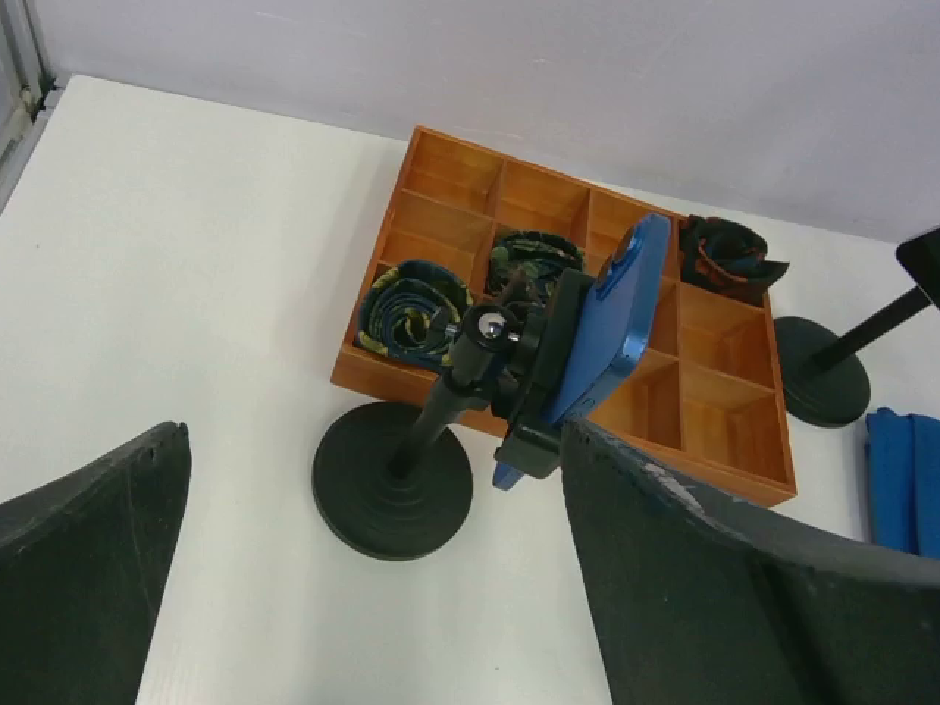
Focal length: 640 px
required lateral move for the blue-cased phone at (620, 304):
right
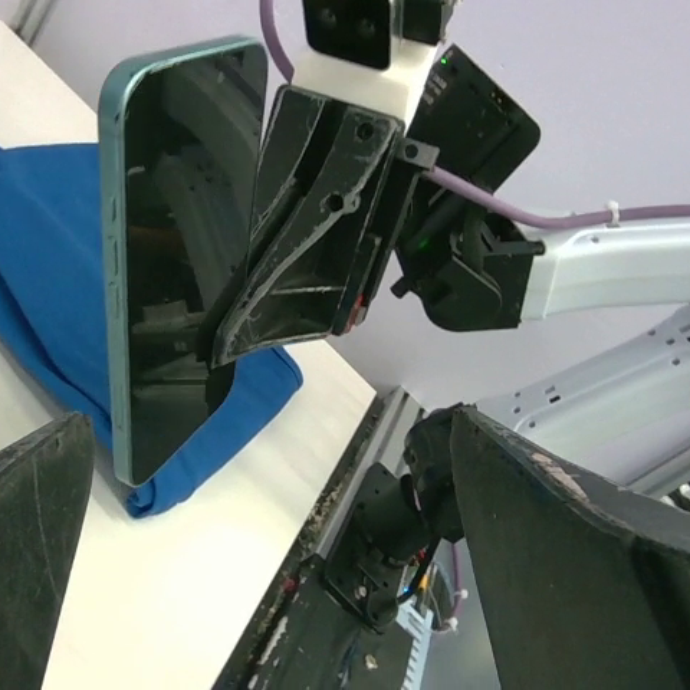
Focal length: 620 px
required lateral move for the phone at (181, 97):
left
